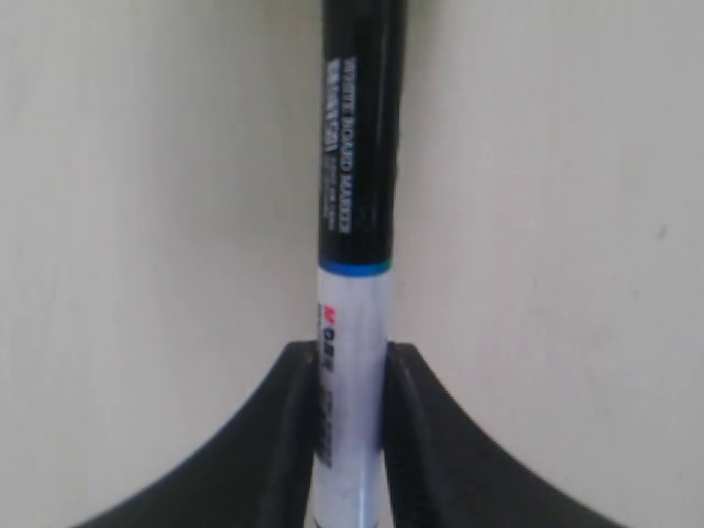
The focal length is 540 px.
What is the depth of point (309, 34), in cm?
13.9
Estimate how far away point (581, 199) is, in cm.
14.6
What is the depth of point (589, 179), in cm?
14.5
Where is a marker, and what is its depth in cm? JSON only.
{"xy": [363, 30], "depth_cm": 8.7}
